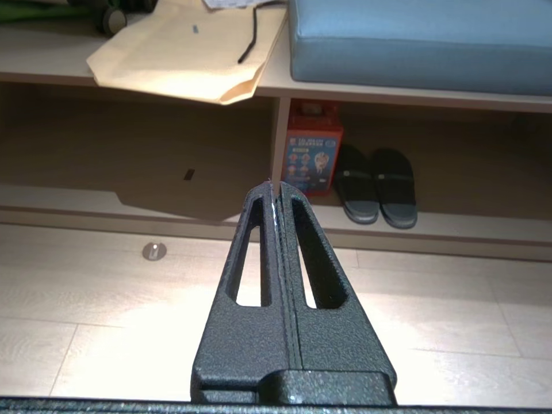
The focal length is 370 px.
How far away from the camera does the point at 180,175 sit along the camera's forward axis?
981 mm

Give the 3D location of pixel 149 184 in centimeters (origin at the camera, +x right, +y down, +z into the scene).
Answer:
(-32.8, -6.0, 94.8)

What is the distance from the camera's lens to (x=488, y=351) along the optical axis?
0.811 meters

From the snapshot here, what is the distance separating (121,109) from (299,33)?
2.487 feet

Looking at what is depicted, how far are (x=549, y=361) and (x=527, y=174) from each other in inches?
20.40

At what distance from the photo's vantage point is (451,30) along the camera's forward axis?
2.082 ft

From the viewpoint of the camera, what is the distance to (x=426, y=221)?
0.952 meters

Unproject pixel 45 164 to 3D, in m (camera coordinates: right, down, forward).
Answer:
(-0.629, -0.118, 0.967)

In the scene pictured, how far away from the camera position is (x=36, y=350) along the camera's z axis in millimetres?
703

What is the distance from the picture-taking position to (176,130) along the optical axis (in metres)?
1.106

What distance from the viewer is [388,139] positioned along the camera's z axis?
1157 mm

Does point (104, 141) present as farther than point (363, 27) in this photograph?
Yes

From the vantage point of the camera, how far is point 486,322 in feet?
2.808

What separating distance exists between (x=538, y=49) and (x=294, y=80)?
38.9cm

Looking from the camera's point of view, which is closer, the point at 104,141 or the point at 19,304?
the point at 19,304

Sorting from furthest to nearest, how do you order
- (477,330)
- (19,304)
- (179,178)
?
(179,178) > (477,330) > (19,304)

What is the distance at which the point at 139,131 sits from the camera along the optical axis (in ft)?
3.571

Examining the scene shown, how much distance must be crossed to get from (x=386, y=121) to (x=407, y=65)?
591mm

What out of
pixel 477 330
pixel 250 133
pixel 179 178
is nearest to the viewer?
pixel 477 330

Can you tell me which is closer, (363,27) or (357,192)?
(363,27)

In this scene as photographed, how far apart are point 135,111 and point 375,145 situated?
29.31 inches

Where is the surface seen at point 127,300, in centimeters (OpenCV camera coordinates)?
(-32.9, 20.6, 80.1)

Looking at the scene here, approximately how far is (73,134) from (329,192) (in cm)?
75.8
